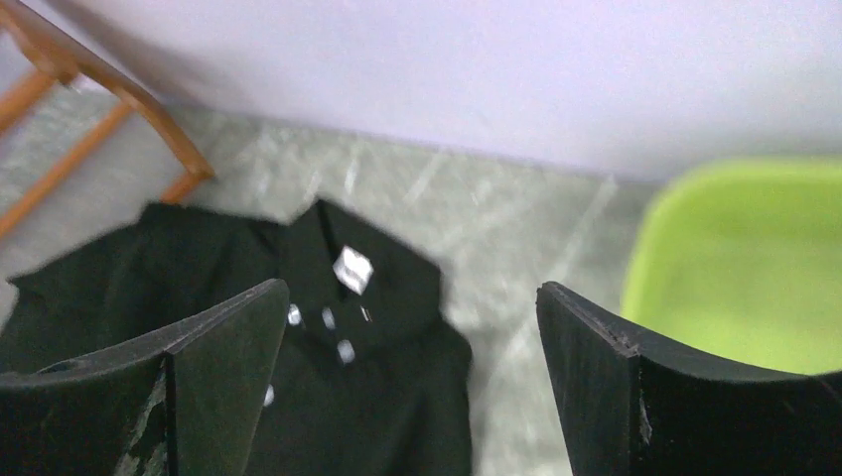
How far does the pale button at (346, 349) sit to either side of the jaws? I need it in cm. Digits only. Count left as positive. -> 6.4
Estimate how far from the lens the pale button at (346, 349) is. I need it in cm. Digits only. -> 36.0
